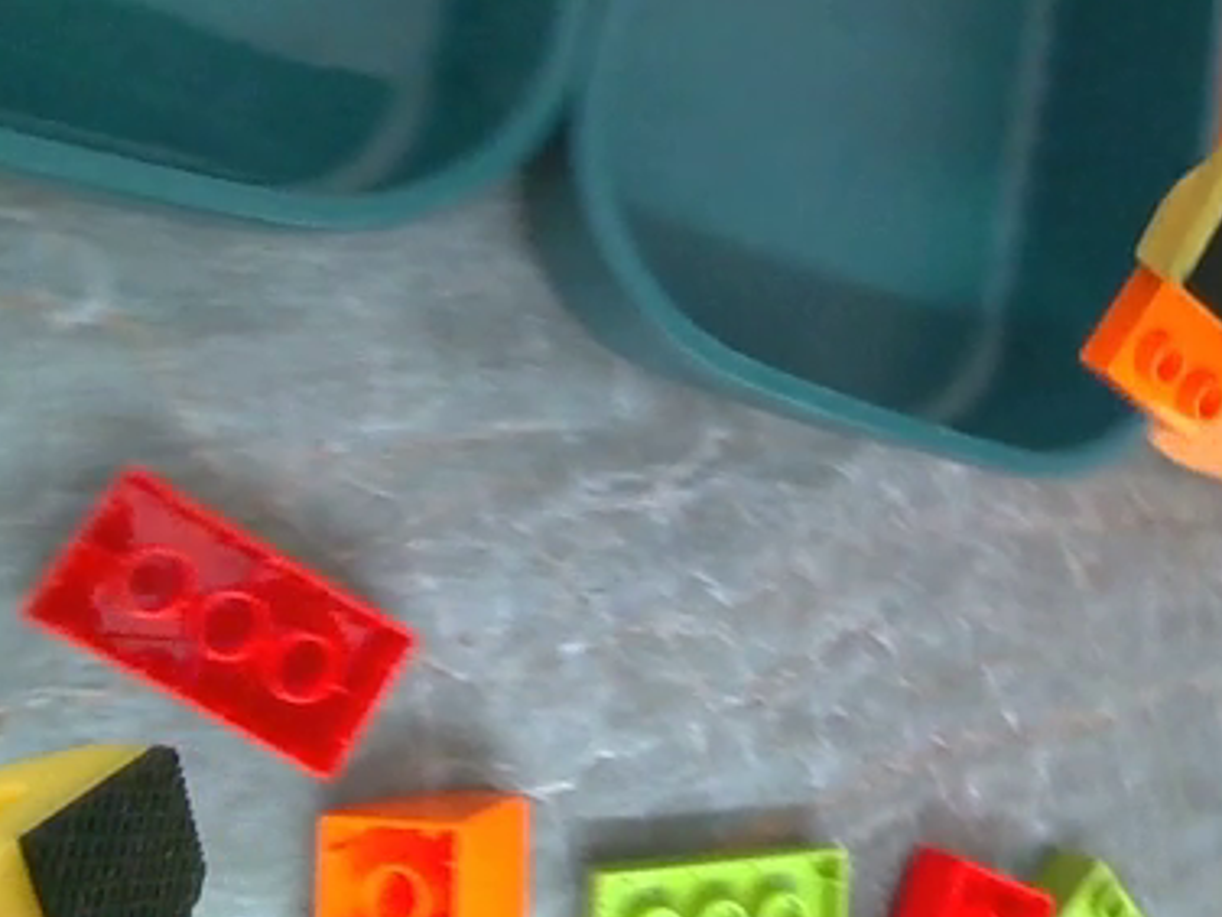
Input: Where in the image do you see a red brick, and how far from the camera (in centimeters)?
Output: (219, 622), 24.0 cm
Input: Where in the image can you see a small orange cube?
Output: (424, 889)
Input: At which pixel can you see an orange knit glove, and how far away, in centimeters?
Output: Not in the image.
